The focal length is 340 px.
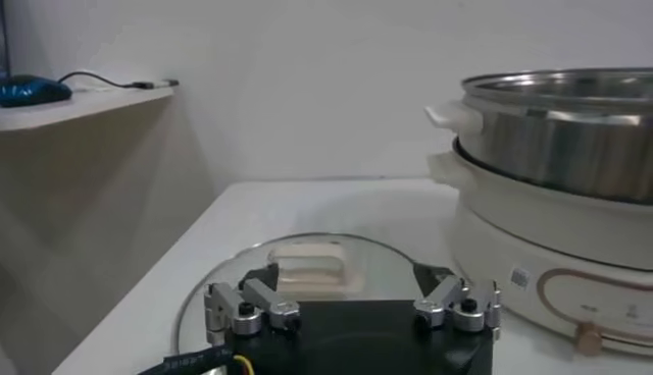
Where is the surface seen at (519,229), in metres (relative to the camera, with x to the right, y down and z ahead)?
(0.173, 0.036, 0.303)

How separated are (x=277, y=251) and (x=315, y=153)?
381mm

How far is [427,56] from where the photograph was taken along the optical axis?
61.3 centimetres

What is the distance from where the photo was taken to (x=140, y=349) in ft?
1.078

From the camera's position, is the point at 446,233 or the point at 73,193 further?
the point at 73,193

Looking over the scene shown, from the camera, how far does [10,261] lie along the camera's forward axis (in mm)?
889

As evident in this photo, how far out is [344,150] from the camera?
2.291 ft

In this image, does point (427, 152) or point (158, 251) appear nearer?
point (427, 152)

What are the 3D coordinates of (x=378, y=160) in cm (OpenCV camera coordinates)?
(10.0, -6.3, 69.9)

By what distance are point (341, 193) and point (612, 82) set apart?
16.98 inches

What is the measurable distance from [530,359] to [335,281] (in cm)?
18.9

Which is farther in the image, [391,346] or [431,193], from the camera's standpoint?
[431,193]

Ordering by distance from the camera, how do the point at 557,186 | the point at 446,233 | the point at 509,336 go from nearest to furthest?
the point at 557,186
the point at 509,336
the point at 446,233

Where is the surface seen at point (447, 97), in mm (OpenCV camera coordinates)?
(224, -178, 638)

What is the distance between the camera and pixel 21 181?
78.9 cm

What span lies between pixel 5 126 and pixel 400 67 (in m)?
0.583

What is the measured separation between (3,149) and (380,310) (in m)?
0.984

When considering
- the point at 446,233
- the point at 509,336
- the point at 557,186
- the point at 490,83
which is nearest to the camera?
the point at 557,186

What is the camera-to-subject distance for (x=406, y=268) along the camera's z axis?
1.370 ft

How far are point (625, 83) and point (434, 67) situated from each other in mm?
287

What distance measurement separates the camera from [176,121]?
2.317 feet

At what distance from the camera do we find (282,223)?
1.819 ft

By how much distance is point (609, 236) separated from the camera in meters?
0.255
